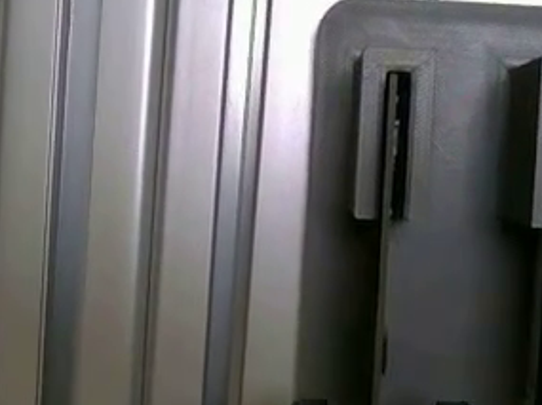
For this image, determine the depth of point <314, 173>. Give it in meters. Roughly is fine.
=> 0.18 m
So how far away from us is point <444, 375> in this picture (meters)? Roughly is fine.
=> 0.17 m
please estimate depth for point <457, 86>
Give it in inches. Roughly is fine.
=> 7 in
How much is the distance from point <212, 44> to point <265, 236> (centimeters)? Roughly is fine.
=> 5 cm
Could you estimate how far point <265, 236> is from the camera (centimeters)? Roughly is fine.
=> 18 cm
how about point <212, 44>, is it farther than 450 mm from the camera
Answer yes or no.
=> no
